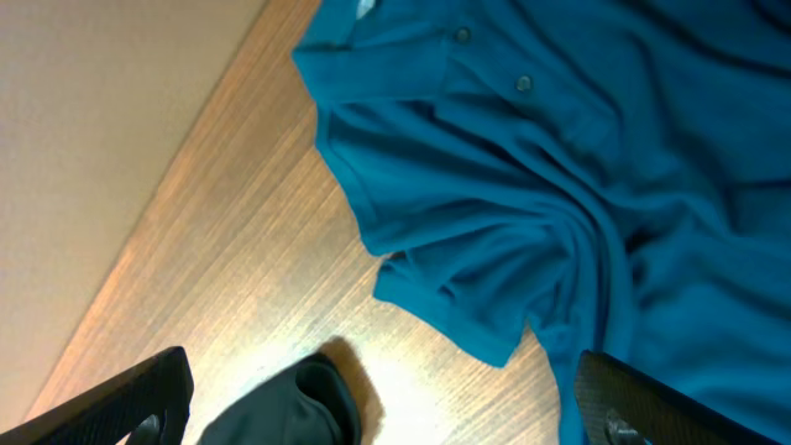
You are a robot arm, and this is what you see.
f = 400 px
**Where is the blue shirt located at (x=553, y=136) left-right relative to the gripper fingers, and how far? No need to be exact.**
112 mm right, roughly.

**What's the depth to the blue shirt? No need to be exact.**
Close to 281 mm.

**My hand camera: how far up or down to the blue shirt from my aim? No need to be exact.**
It's 9 mm up.

